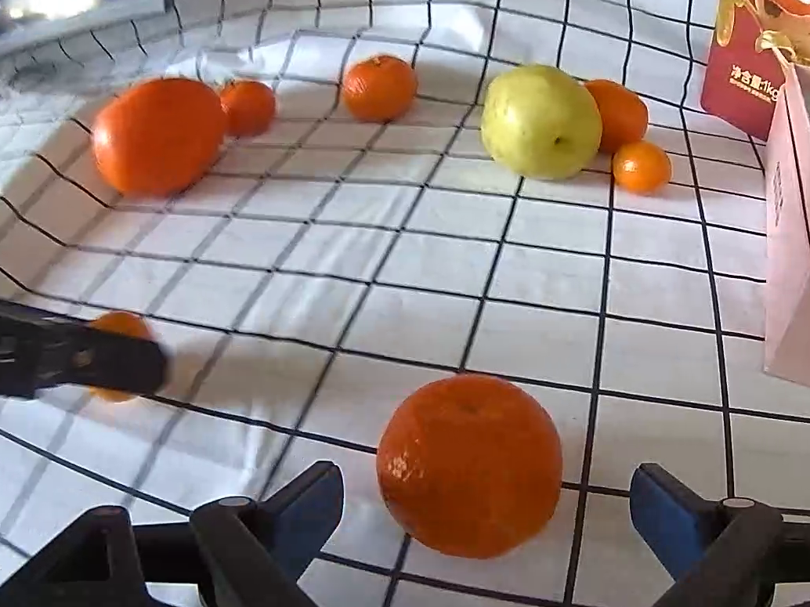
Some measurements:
In a depth map from this camera where larger values mean farther, would the small orange @ [471, 464] have a larger value than the green pear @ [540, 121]?
[A] no [B] yes
A
Is this statement true or false: the mandarin @ [623, 114] is not to the left of the small orange @ [471, 464]?
[A] false [B] true
B
If the small orange @ [471, 464] is nudged a bit to the left in the camera view, does the horizontal gap between it and the mandarin @ [623, 114] shrink?
[A] no [B] yes
A
If this scene were split into depth-ordered layers for compositing, would the layer for the green pear sit above the layer for the small orange @ [471, 464]?
[A] yes [B] no
B
